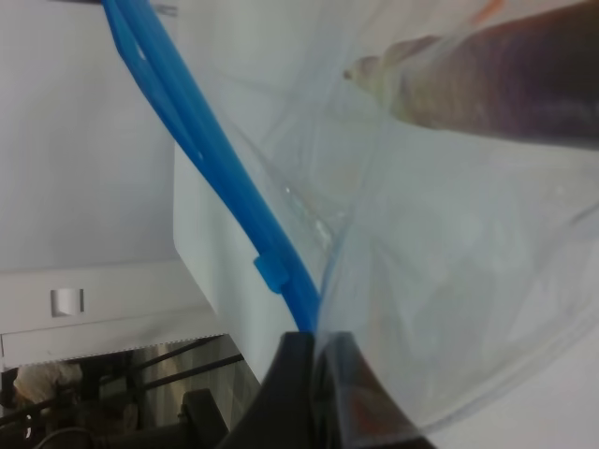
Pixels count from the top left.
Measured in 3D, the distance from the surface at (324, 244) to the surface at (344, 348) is 30.0 centimetres.
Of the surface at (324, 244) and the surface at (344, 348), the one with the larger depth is the surface at (324, 244).
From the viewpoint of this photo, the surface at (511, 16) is 25.8 centimetres away.
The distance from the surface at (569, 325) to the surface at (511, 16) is 13.9 centimetres.
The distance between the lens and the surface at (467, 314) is 29.8 centimetres.
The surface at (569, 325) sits 24.8 centimetres from the camera.
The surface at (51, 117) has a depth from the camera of 78.0 centimetres.
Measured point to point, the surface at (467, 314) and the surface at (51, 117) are 67.1 centimetres apart.
